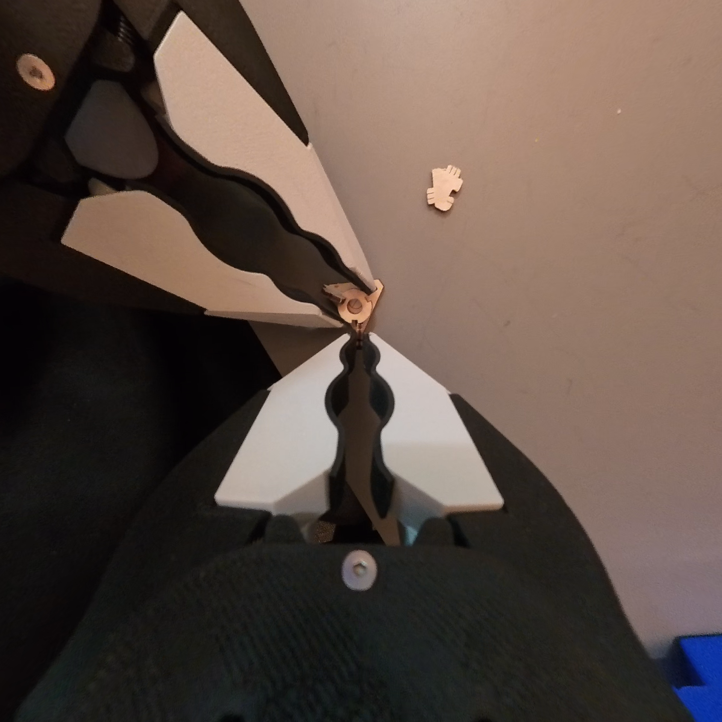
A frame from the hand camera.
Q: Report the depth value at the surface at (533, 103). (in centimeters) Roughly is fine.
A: The camera is 12cm from the surface at (533, 103).
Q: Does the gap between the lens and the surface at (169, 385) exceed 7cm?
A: yes
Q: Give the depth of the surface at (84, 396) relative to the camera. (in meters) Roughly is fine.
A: That's 0.15m.
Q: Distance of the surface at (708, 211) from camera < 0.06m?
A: no
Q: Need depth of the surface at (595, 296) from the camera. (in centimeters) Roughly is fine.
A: Estimated at 14cm.
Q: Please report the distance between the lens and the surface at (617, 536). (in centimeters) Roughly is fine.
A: It's 18cm away.
